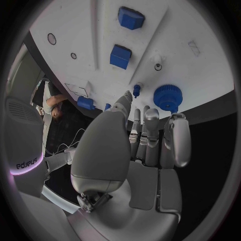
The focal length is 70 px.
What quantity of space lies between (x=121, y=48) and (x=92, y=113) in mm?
465

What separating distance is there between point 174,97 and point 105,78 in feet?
0.45

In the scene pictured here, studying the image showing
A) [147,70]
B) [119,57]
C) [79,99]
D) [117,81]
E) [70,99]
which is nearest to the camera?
[119,57]

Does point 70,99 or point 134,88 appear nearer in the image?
point 134,88

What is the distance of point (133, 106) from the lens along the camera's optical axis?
20.3 centimetres

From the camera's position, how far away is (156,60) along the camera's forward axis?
2.75 inches

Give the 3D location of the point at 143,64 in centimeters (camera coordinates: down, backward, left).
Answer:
(-6.6, -8.3, -3.2)

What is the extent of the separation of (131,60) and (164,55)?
44 mm

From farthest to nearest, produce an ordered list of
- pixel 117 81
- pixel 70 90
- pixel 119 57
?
pixel 70 90, pixel 117 81, pixel 119 57

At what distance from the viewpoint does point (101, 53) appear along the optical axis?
8.1cm

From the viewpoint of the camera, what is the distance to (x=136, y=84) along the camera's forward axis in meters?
0.12

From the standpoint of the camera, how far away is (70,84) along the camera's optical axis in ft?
0.44

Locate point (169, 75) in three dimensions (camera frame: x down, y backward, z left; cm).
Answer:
(-5.6, -8.0, -7.3)

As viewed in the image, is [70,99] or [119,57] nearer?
[119,57]

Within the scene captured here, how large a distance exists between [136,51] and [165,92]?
73 mm

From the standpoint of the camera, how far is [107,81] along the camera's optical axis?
0.14 m

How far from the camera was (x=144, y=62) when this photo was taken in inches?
3.16

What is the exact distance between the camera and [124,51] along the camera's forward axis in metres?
0.06

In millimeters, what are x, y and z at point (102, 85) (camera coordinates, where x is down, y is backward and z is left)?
(-69, -152, 47)

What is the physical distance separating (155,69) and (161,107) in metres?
0.07

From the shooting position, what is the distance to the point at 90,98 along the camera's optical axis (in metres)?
0.23

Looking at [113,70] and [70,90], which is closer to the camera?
[113,70]

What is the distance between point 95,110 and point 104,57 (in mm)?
317
